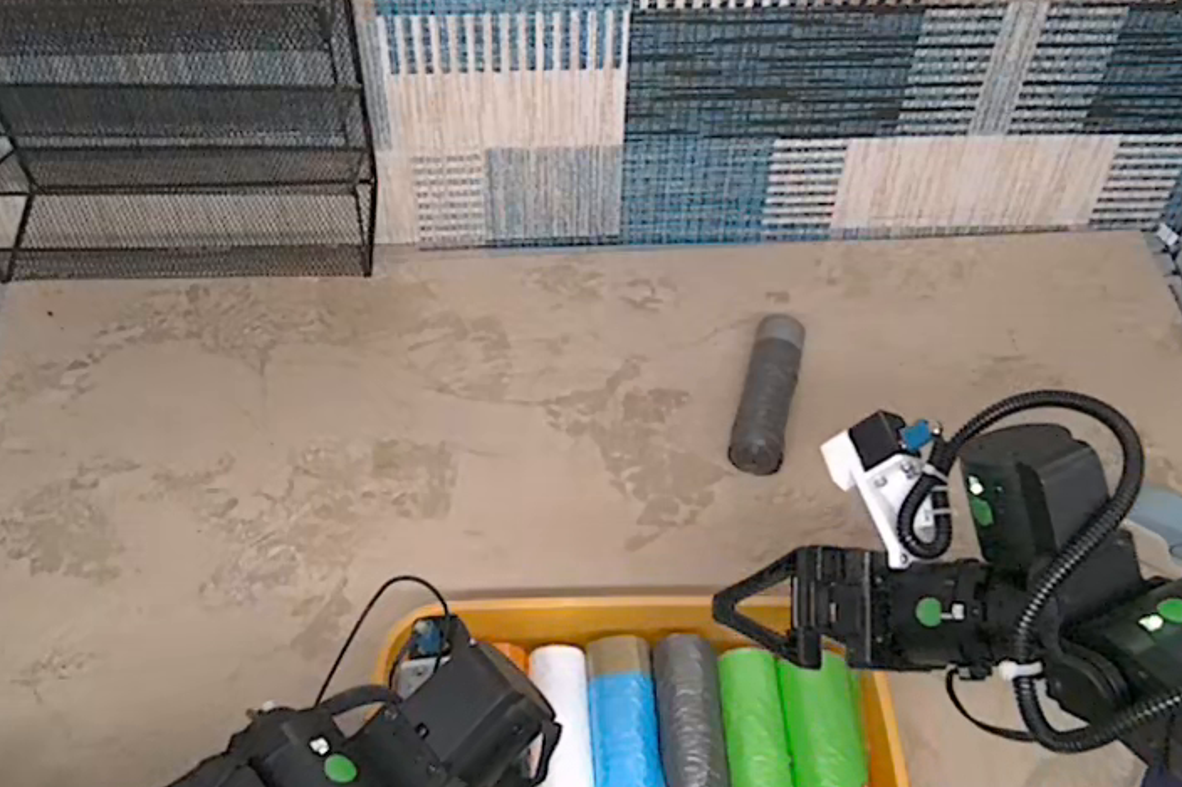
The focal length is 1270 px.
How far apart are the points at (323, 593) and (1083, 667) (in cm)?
58.8
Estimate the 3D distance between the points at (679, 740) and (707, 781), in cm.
3.6
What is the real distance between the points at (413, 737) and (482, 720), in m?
0.036
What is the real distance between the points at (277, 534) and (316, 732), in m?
0.457
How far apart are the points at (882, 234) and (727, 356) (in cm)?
24.5
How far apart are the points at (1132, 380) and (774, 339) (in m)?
0.329
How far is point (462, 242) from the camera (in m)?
1.257
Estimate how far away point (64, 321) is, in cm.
118.9
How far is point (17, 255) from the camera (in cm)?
112.7
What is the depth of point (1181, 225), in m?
1.246
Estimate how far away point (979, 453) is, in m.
0.657
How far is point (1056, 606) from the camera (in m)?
0.618
